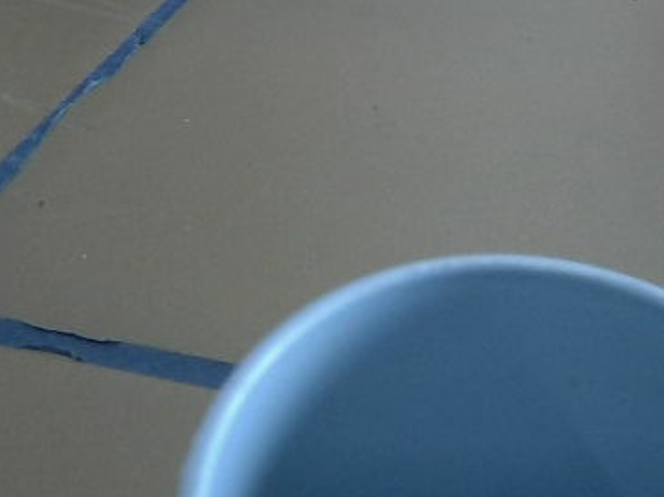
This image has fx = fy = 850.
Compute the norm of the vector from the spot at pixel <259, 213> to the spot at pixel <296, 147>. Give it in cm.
4.5 cm
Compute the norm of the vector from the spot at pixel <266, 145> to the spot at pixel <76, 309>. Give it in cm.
10.5 cm
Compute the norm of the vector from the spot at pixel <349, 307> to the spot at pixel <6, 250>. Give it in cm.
17.0 cm
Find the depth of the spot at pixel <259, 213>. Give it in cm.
29.9 cm
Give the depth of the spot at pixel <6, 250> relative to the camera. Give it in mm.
280 mm
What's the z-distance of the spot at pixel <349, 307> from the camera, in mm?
148 mm
